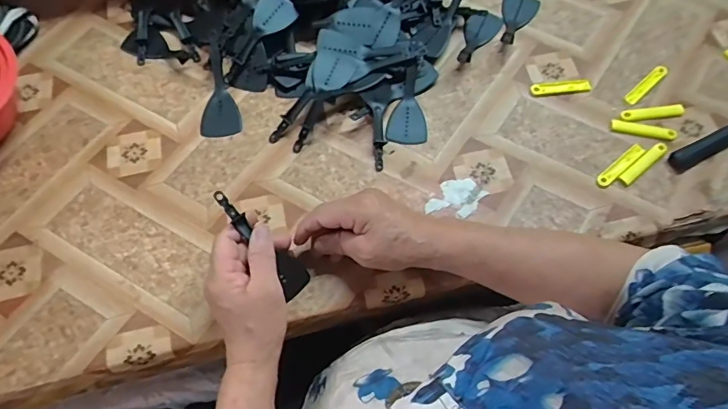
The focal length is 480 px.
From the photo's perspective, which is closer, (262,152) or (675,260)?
(675,260)

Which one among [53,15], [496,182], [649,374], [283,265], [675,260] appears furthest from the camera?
[53,15]

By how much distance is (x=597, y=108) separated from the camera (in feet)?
1.898

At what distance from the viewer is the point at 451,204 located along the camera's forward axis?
532mm

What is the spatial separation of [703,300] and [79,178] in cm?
61.8

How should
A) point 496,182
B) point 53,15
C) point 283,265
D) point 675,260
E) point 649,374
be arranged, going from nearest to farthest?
point 649,374 → point 675,260 → point 283,265 → point 496,182 → point 53,15

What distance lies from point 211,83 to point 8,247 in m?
0.291

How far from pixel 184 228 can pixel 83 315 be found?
5.16 inches

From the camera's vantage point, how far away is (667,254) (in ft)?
1.345

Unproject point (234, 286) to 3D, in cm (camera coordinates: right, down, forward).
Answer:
(-11.5, 7.3, 42.3)

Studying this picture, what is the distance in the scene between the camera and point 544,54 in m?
0.611

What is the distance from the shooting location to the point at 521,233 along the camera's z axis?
451mm

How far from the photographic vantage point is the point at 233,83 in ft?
1.971

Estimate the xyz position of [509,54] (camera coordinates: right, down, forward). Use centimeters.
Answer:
(18.8, -19.4, 61.6)

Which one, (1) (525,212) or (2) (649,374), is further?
(1) (525,212)

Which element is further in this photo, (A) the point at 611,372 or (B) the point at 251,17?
(B) the point at 251,17

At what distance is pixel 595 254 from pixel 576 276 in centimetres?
2.6

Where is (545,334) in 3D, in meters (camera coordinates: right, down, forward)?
(0.117, 0.084, 0.306)

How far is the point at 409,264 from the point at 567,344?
0.603ft

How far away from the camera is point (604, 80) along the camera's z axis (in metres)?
0.595

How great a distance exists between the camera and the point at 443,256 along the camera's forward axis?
45.2cm

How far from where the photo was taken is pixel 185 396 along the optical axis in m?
0.732

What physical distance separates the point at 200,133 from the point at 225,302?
0.241 m
